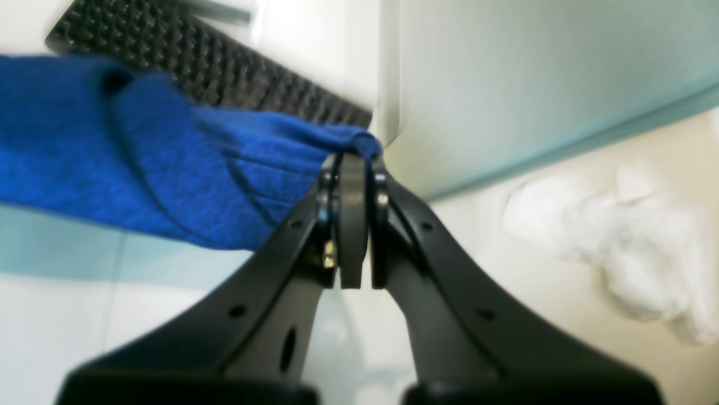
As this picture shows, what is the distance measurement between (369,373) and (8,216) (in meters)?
0.47

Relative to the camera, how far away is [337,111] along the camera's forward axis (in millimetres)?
438

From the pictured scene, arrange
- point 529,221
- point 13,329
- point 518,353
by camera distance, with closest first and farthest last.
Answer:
point 518,353 → point 13,329 → point 529,221

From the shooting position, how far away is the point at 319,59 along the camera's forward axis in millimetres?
478

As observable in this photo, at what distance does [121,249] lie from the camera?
363 millimetres

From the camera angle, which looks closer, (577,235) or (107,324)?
(107,324)

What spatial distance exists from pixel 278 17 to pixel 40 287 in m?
0.46

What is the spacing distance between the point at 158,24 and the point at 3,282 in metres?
0.35

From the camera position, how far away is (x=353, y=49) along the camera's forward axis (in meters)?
0.50

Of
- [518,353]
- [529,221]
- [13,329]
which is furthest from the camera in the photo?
[529,221]

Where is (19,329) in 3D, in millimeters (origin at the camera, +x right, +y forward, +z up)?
(-366, 323, -136)

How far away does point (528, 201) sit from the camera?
0.48 m

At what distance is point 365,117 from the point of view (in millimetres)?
449

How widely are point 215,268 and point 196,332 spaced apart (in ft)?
1.22

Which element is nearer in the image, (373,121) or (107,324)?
(107,324)

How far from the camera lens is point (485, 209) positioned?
46.2 centimetres

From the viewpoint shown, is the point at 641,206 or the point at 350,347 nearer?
the point at 350,347

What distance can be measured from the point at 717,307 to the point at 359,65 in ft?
2.42

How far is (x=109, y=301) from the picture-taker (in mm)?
350

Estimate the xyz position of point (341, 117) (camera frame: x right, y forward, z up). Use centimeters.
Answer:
(-2.7, 43.8, 12.1)

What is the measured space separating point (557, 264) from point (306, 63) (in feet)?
1.63

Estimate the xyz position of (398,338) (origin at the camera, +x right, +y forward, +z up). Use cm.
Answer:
(5.3, 42.8, -18.9)

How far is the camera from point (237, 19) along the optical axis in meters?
0.45
